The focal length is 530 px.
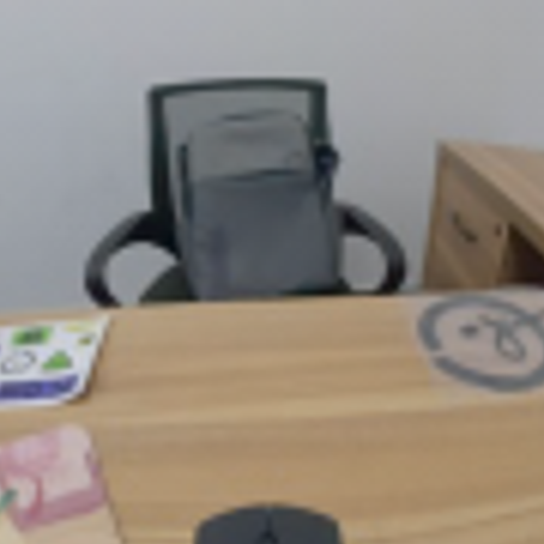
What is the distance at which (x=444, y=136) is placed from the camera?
5.357ft

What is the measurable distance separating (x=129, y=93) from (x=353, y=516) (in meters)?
1.473

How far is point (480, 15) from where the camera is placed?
144.5cm

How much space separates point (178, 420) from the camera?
1.395ft

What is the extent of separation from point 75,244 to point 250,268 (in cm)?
90.7

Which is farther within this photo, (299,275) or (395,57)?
(395,57)

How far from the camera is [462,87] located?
1560 mm

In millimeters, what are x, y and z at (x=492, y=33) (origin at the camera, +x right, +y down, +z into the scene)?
(687, -800, 1471)

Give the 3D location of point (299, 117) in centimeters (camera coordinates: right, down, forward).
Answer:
(5.8, -34.7, 114.7)

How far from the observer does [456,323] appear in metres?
0.547

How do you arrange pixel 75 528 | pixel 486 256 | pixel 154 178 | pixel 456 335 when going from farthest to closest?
pixel 154 178, pixel 486 256, pixel 456 335, pixel 75 528

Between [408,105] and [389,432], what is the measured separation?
139.4cm

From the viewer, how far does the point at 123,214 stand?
1.697 metres

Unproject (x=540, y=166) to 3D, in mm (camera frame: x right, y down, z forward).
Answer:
(642, -281, 1152)

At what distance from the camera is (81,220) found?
1.693m

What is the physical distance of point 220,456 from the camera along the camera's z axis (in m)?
0.390

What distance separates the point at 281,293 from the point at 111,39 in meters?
0.982

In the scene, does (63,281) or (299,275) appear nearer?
(299,275)

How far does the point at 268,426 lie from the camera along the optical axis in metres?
0.419

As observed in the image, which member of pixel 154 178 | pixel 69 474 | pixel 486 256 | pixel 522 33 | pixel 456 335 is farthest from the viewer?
pixel 522 33

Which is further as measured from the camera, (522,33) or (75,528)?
(522,33)

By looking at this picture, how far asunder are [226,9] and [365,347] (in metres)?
1.276

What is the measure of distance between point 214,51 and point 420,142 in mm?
702
